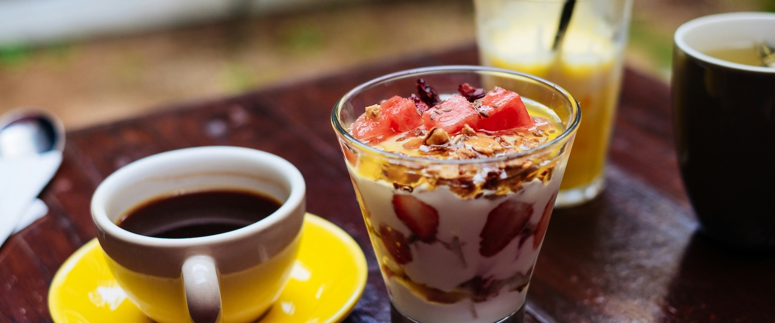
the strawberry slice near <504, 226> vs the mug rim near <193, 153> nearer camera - the strawberry slice
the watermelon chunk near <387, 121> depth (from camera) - 396 mm
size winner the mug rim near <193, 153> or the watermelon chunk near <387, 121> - the mug rim
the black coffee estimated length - 66 mm
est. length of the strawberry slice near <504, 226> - 24 mm
